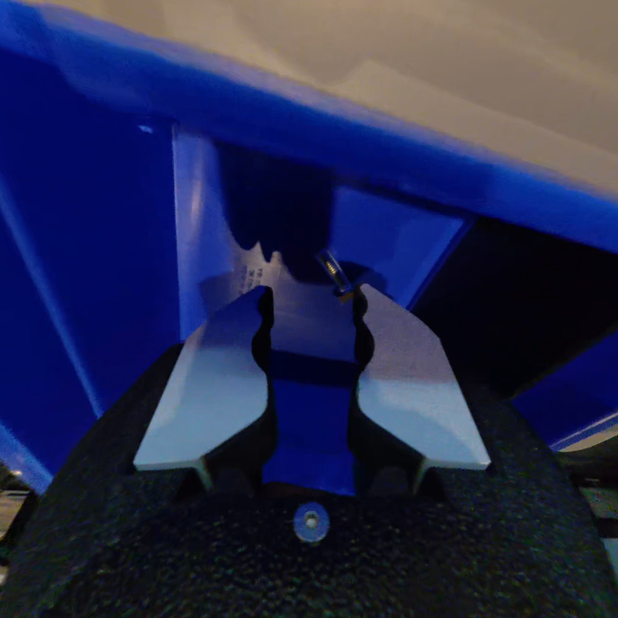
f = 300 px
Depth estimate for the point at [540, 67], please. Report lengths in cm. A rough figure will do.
11 cm
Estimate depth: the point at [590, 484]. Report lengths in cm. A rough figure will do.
258 cm
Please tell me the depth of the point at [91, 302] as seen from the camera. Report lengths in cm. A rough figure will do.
9 cm
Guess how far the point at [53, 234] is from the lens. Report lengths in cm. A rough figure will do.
7 cm
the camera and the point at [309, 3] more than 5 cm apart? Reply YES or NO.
YES
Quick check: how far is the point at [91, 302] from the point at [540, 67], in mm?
169 mm
